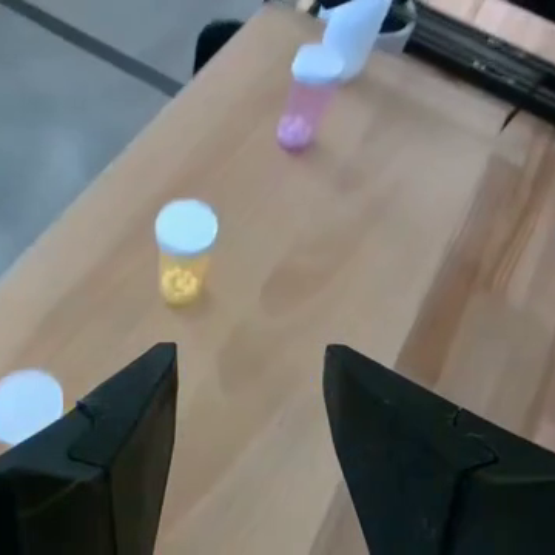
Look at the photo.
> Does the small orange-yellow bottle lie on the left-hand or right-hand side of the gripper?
left
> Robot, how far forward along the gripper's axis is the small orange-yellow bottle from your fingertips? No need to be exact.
11 cm
